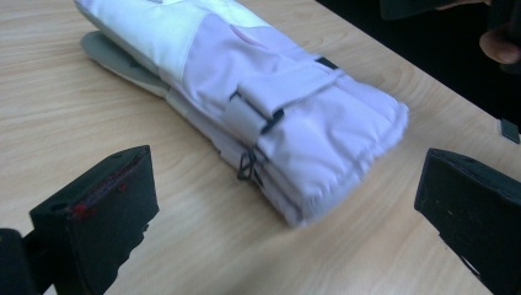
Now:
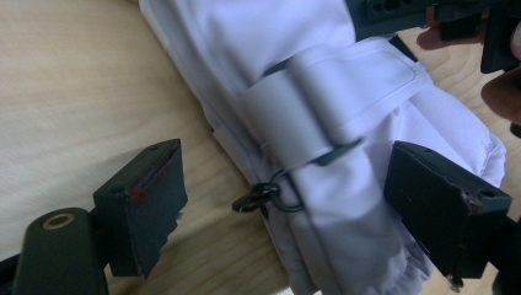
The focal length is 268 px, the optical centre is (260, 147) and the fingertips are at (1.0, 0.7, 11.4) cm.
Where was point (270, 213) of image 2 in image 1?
[264, 182]
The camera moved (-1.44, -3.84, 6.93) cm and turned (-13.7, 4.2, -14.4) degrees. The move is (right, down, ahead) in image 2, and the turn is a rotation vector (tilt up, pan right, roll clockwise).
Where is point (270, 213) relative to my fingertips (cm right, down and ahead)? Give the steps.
In image 1: (264, 182)
Lens distortion: small
Without the rotation = (264, 182) rotated by (13.7, -4.2, 14.4) degrees = (244, 116)
Parallax in y = 116 - 213 = -97 px
Pixels from centre = 116 - 147 = -31 px
Depth = (focal length * move down - pixels from centre * move ahead) / parallax = (268 * (-3.84) - (-31) * 6.93) / (-97) = (-1029.12 - (-214.83)) / (-97) = -814.29 / (-97) = 8.4 cm
Right of the camera = (x - centre x) * depth / focal length = (270 - 260) * 8.4 / 268 = 0.3 cm
Down from the camera = (y - centre y) * depth / focal length = (213 - 147) * 8.4 / 268 = 2.1 cm
From the fingertips = (right, down, depth) - fingertips = (0.3, 2.1, 8.4) - (1.0, 0.7, 11.4) = (-0.7, 1.4, -3.0) cm
Is that point where the fingertips would close? maybe
